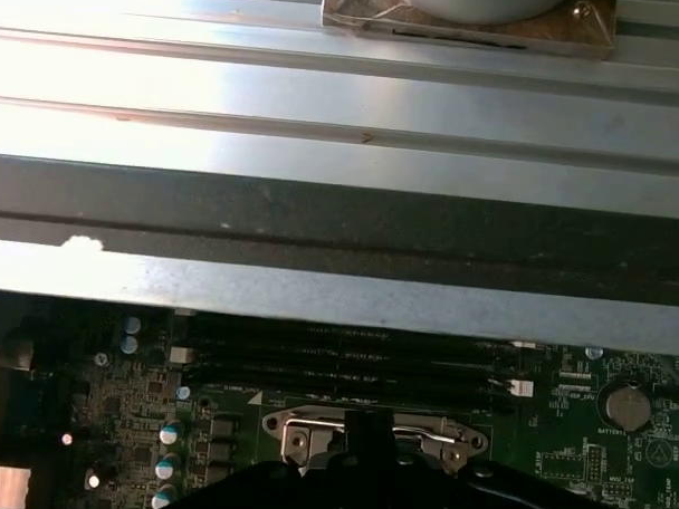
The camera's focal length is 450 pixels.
* **pixel (31, 326) depth (from camera):** 7.4 inches.
* **dist the cover at pixel (431, 437) to pixel (552, 411):** 2.3 inches.
* **the cover at pixel (431, 437) range from camera:** 7.8 inches.
